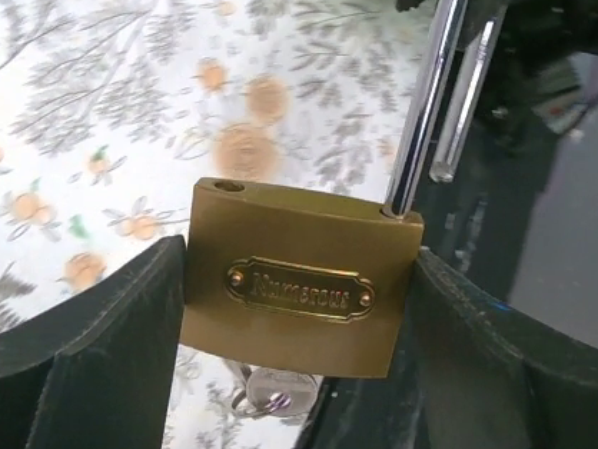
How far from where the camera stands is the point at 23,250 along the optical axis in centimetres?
27.7

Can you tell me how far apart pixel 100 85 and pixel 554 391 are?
29.5 centimetres

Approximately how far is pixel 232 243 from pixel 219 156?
0.685 ft

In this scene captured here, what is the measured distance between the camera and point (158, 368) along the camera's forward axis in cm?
12.3

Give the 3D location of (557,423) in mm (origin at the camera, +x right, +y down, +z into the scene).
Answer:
(29, 23, 64)

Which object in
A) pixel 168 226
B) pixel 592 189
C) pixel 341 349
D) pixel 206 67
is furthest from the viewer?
pixel 592 189

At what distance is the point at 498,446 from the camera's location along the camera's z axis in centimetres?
8.3

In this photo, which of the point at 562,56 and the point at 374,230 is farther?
the point at 562,56

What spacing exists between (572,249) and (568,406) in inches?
19.01

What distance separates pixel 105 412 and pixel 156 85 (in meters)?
0.262

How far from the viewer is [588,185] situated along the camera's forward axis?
1.710ft

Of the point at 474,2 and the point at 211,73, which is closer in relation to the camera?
the point at 474,2

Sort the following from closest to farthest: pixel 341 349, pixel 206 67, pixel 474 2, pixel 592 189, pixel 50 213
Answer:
pixel 474 2
pixel 341 349
pixel 50 213
pixel 206 67
pixel 592 189

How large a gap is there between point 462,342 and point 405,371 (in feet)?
0.973

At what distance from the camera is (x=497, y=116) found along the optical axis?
460 mm

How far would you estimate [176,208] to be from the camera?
31.9 cm

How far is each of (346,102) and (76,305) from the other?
31.6 centimetres

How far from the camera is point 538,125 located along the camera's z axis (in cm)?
49.3

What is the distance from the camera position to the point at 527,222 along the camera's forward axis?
18.38 inches

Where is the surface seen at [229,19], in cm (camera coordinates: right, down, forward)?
(-4.5, -13.2, 35.4)

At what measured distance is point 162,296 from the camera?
125 mm

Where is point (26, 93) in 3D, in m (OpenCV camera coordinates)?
(-0.142, -0.068, 0.287)

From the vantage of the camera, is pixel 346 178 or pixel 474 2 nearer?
pixel 474 2
